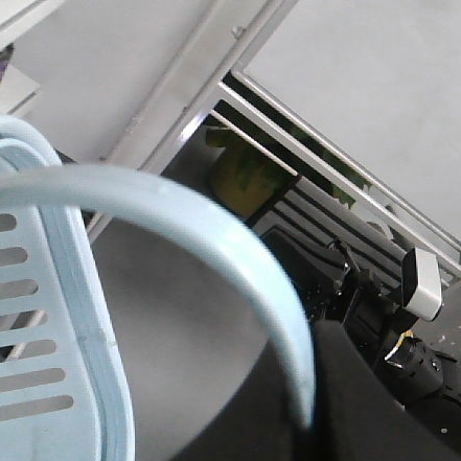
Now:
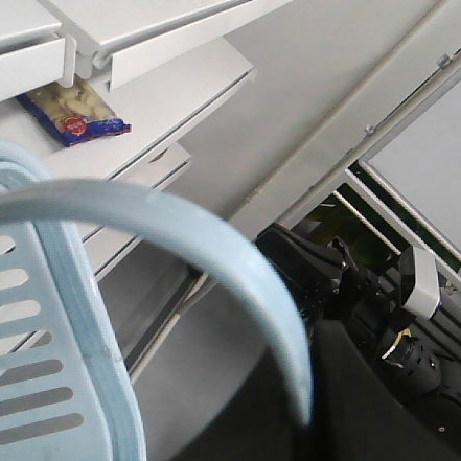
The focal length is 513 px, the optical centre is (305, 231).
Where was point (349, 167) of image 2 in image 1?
[223, 80]
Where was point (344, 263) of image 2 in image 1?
moved
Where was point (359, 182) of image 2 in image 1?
[238, 98]
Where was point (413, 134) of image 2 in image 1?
[289, 32]
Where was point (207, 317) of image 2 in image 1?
[106, 266]
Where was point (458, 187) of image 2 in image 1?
[347, 91]
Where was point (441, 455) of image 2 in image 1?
on the gripper
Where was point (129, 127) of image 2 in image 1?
out of view
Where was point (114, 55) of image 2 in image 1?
out of view
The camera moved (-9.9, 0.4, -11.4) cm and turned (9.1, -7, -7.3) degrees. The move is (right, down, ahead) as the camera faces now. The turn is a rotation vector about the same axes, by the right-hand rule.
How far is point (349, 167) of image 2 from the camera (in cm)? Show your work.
Match in image 1: (223, 80)
Lens distortion: small
Without the rotation = (223, 80) rotated by (-9.1, 7, 7.3) degrees = (302, 161)
Parallax in x = 302 − 349 = -47 px
Pixels from centre = 302 − 305 = -3 px
Depth = (focal length × move right − pixels from centre × move ahead) / parallax = (513 × (-9.9) − (-3) × (-11.4)) / (-47) = (-5078.7 − 34.2) / (-47) = -5112.9 / (-47) = 108.8 cm
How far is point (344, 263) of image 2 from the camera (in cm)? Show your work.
Match in image 1: it moved, so can't triangulate
Depth by eye ≈ 45.6 cm
